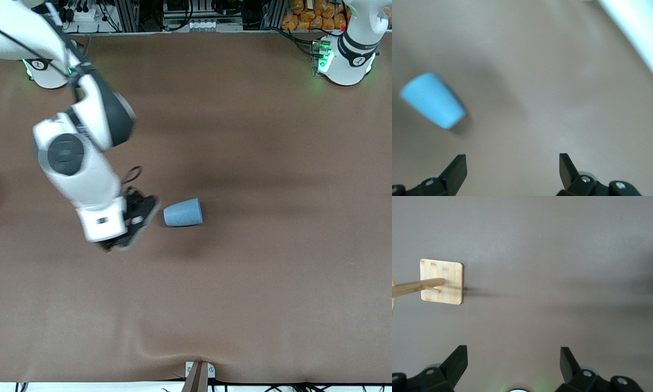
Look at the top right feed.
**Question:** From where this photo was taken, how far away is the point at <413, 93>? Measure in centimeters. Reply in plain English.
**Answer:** The range from the camera to the point at <413, 93> is 29.1 centimeters.

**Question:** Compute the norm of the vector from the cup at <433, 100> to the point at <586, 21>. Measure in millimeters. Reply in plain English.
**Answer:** The segment joining the cup at <433, 100> and the point at <586, 21> has a length of 381 millimeters.

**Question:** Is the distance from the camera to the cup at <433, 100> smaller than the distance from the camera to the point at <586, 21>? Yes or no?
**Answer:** yes

